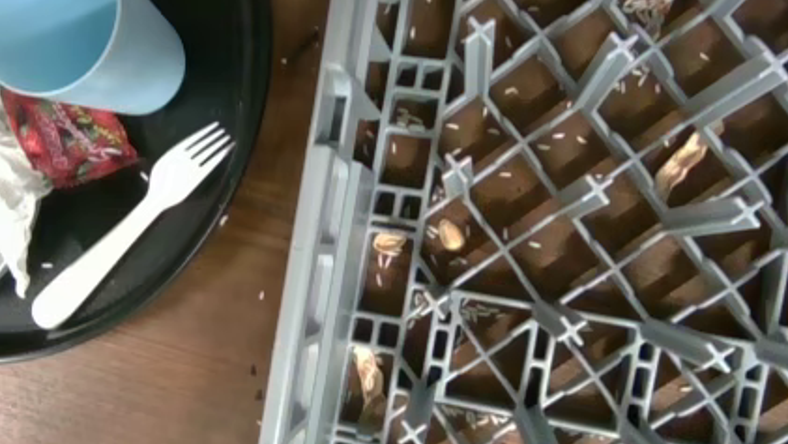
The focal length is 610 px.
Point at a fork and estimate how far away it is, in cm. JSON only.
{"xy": [193, 158], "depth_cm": 34.2}
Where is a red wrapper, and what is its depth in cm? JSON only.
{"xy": [73, 139], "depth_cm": 34.0}
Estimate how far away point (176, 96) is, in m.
0.35
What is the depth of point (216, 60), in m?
0.35
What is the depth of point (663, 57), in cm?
28.8
